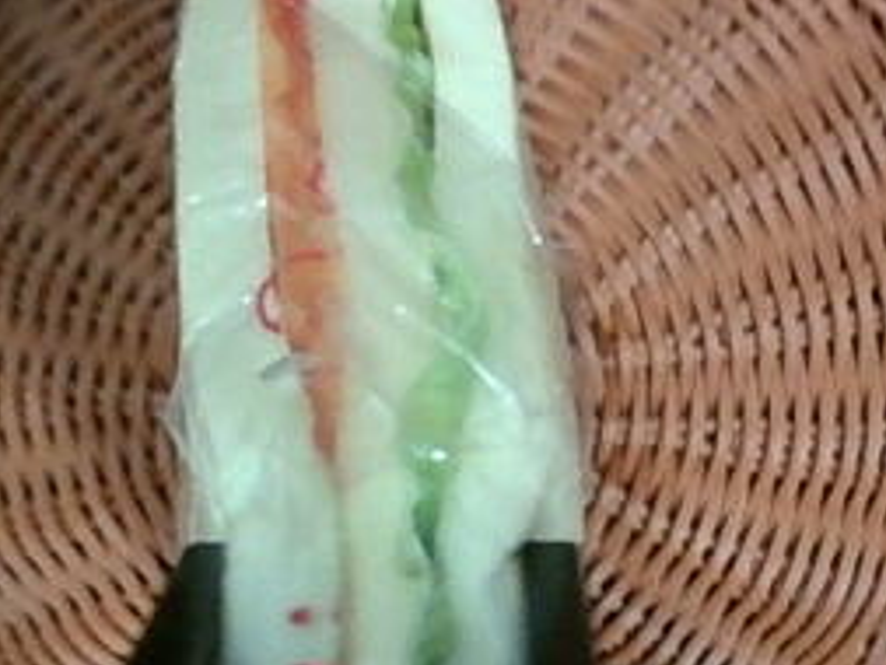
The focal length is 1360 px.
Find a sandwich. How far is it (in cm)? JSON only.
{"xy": [372, 418], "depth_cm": 15.3}
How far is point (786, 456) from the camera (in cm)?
25.6
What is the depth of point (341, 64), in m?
0.172
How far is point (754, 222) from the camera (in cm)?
25.1
